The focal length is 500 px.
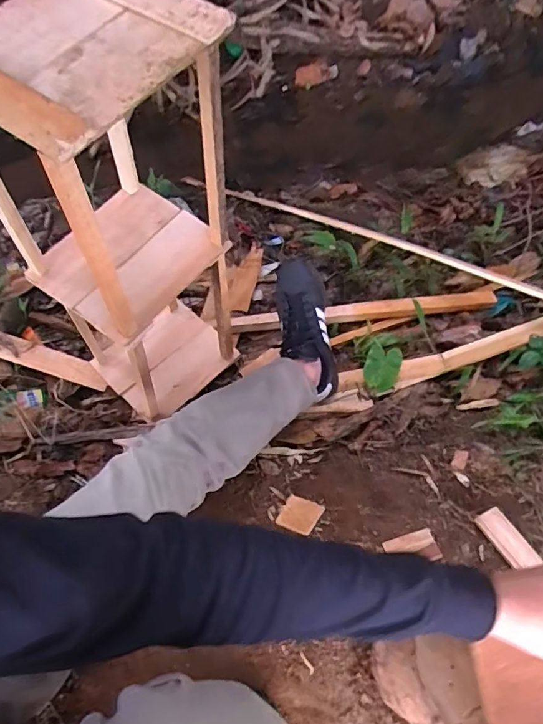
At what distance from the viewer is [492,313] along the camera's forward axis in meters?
1.186

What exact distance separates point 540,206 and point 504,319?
1.270 feet

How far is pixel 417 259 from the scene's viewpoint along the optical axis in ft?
4.139

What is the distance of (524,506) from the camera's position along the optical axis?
29.23 inches

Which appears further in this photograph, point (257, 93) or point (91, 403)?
point (257, 93)

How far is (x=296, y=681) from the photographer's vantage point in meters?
0.595

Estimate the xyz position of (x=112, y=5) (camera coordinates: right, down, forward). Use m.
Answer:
(-0.162, -0.355, 0.533)

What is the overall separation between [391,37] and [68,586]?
215.6cm

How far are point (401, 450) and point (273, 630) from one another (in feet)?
1.828

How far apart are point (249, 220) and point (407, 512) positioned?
891 mm

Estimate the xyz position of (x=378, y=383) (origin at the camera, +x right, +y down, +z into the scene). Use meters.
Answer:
(0.209, 0.047, 0.991)

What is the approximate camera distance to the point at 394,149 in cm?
166.7

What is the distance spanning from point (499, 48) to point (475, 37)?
0.097 meters

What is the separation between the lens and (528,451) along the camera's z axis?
812mm

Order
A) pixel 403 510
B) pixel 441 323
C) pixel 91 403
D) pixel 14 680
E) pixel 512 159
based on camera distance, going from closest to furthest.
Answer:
1. pixel 14 680
2. pixel 403 510
3. pixel 91 403
4. pixel 441 323
5. pixel 512 159

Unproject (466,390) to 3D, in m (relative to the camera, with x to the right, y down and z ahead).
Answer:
(0.370, 0.060, 0.965)

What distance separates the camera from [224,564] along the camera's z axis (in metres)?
0.335

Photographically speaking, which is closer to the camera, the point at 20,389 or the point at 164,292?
the point at 164,292

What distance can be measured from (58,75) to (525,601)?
60.5cm

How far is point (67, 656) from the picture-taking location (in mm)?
286

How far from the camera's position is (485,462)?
2.674 feet

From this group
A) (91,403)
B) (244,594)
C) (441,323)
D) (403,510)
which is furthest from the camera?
(441,323)

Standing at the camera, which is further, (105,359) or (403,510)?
(105,359)
